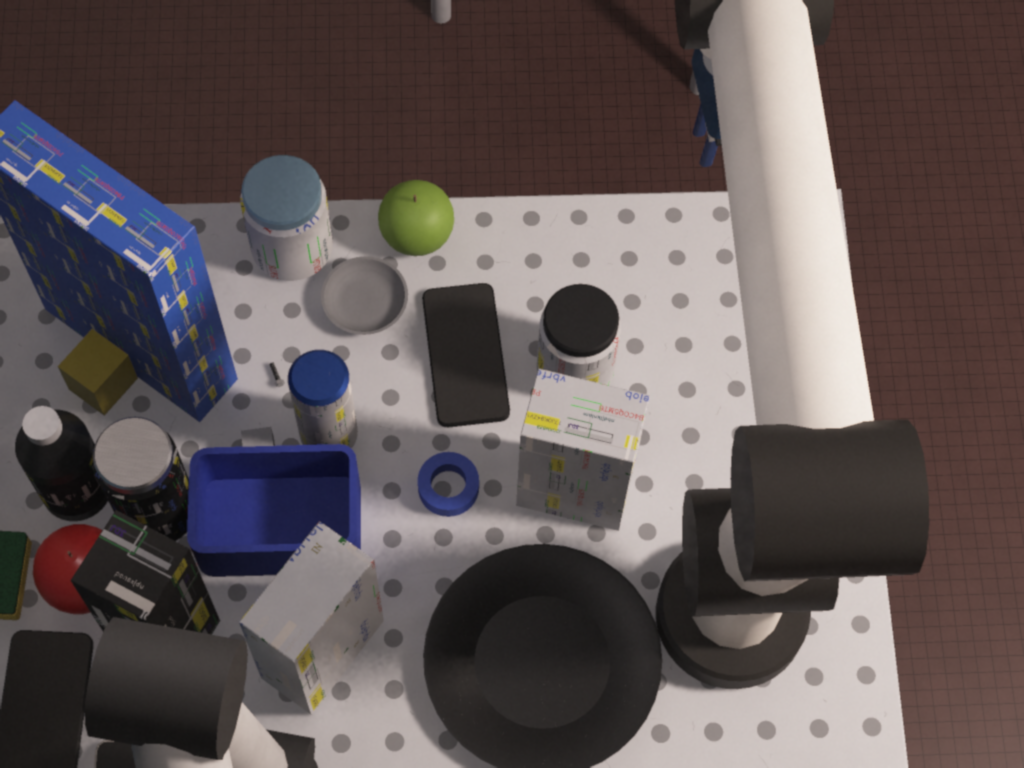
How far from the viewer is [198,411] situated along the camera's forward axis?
1.756 metres

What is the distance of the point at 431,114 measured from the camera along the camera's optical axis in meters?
2.678

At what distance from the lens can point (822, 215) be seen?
52.88 inches

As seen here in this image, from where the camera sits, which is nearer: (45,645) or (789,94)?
(789,94)

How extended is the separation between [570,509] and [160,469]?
14.39 inches

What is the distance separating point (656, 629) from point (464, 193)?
1.071 meters

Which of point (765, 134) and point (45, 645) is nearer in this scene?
point (765, 134)

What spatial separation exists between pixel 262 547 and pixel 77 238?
31.0 cm

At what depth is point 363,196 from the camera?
2.626 metres

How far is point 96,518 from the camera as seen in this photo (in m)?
1.738

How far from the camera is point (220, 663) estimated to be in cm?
112.0

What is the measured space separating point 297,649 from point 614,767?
317 mm

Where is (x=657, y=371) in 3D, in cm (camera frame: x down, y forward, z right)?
(-1.2, 180.4, 13.6)

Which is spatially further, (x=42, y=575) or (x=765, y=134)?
(x=42, y=575)

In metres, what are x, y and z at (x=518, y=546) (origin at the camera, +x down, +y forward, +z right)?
(0.144, 1.717, 0.006)

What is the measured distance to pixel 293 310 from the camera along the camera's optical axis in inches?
71.75

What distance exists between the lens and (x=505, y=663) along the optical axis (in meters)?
1.688
